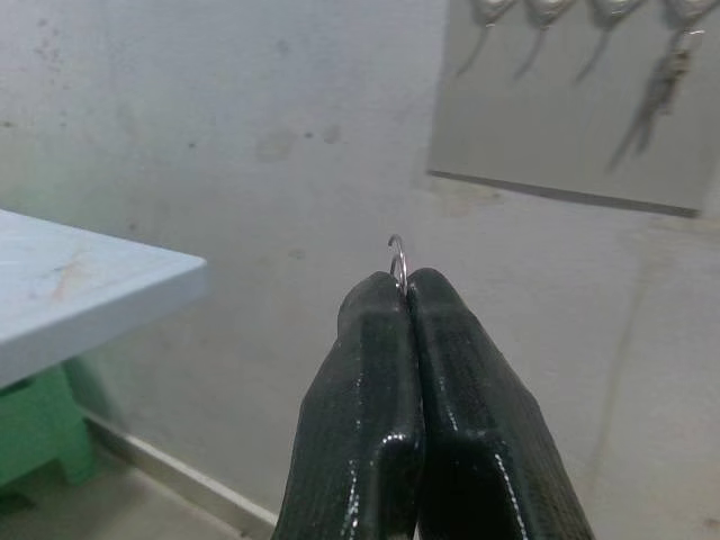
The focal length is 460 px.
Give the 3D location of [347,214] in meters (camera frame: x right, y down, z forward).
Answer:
(-0.019, -0.070, 0.651)

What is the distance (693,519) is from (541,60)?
559 millimetres

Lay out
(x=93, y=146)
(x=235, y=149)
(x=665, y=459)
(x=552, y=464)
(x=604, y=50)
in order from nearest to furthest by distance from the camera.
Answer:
(x=552, y=464) < (x=604, y=50) < (x=665, y=459) < (x=235, y=149) < (x=93, y=146)

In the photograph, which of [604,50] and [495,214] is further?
[495,214]

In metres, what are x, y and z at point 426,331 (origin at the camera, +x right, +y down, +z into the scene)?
(0.010, 0.011, 0.072)

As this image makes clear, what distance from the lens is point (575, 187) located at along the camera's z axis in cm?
50.2

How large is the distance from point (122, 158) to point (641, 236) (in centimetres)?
87.1

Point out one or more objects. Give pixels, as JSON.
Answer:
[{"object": "thin key ring", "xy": [397, 262]}]

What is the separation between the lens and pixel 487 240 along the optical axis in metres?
0.567

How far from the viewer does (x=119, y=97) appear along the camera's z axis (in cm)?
84.5

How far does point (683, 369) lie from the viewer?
19.96 inches

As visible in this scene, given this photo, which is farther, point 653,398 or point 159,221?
point 159,221

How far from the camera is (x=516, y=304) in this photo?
0.575 m

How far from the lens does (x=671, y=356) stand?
509 mm

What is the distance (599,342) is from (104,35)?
943mm

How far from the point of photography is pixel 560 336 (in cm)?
56.1

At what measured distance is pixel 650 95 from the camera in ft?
1.440

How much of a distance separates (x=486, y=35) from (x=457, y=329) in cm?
50.7
